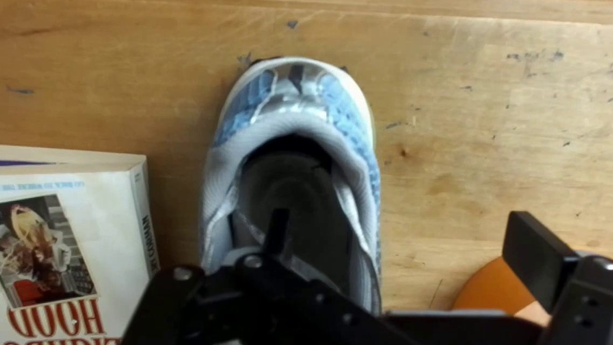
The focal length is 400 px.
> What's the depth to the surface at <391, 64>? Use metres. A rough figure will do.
Around 0.22 m.
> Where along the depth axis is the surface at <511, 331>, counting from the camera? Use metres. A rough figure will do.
Around 0.09 m.
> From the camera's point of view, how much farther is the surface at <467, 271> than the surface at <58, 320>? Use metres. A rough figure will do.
Around 0.04 m.
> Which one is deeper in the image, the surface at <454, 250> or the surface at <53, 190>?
The surface at <454, 250>.
